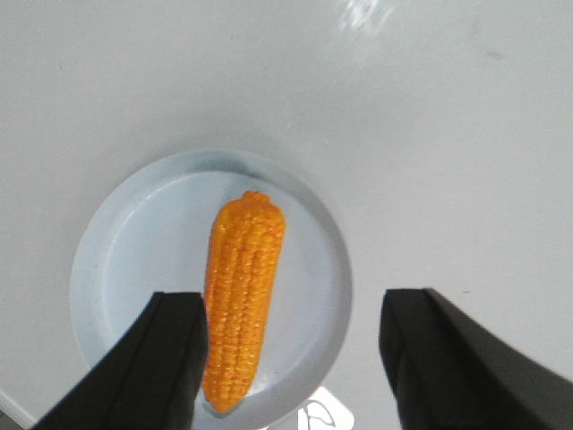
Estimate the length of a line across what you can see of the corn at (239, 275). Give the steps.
Real span ~ 13.9 cm
Edge pixels: (213, 408), (256, 192)
Apparent span = sqrt((256 - 213)**2 + (408 - 192)**2) = 220 px
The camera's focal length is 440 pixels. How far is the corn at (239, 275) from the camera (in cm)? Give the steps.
Depth = focal length * real span / apparent span = 440 * 13.9 / 220 = 27.8 cm
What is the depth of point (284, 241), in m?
0.305
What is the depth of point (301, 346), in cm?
30.4
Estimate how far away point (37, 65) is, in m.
0.308
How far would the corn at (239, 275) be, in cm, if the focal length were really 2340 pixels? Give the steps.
Depth = focal length * real span / apparent span = 2340 * 13.9 / 220 = 147.8 cm
